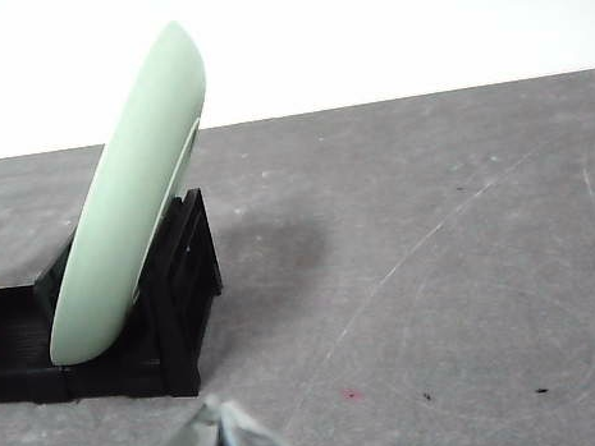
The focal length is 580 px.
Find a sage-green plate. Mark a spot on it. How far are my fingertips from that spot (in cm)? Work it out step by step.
Where the fingertips would meet: at (220, 416), depth ~ 13.4 cm
Sage-green plate: at (143, 160), depth ~ 24.5 cm
Ahead = object depth - fingertip depth = 24.5 - 13.4 = 11.1 cm
Right of the fingertips ~ -3.3 cm
Down from the fingertips ~ -8.7 cm
Total distance = sqrt(ahead**2 + right**2 + down**2) = sqrt(11.1**2 + (-3.3)**2 + (-8.7)**2) = 14.5 cm
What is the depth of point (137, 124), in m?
0.243
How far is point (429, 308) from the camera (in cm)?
35.0
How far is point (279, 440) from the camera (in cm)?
28.7
